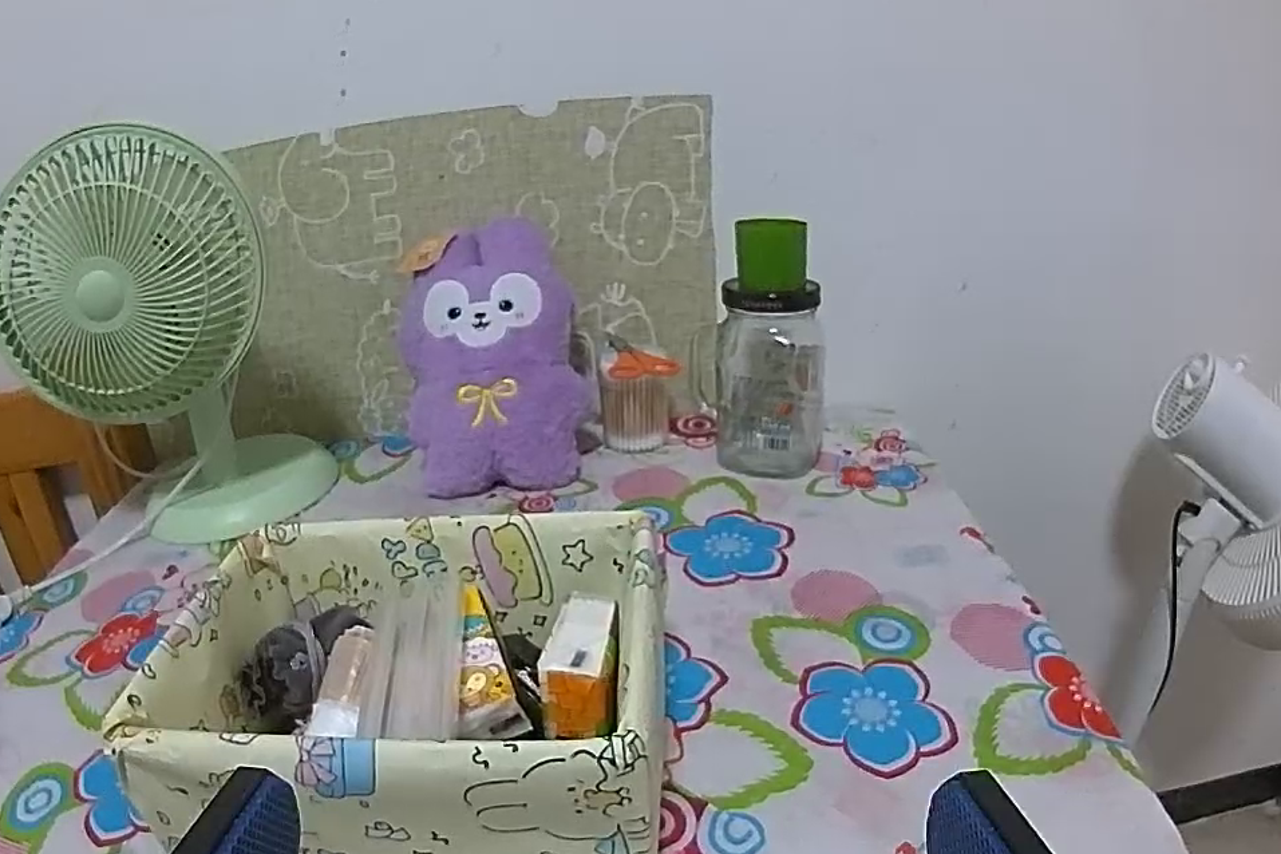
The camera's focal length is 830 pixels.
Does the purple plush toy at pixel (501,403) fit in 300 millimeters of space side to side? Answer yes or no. Yes.
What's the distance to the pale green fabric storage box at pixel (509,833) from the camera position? It's 25.5 centimeters away.
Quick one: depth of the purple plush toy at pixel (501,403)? It's about 58.7 centimeters away.
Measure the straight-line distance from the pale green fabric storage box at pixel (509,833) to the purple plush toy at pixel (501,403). I get 38.9 centimeters.
